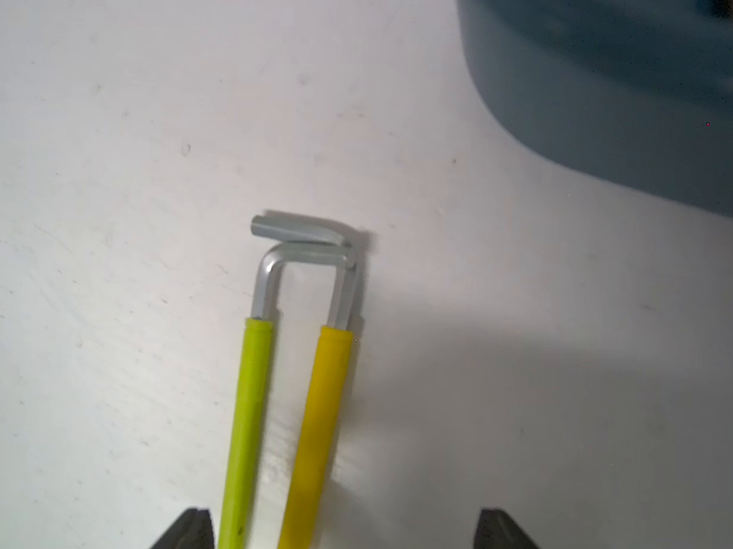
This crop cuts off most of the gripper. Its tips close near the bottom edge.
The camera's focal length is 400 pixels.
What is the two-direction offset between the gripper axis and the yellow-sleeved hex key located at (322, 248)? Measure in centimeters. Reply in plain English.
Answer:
The sideways and vertical offset from the gripper's axis to the yellow-sleeved hex key located at (322, 248) is 0.4 cm left and 4.9 cm up.
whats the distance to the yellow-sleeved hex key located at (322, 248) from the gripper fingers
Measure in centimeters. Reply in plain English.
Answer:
Around 7.1 cm to the yellow-sleeved hex key located at (322, 248).
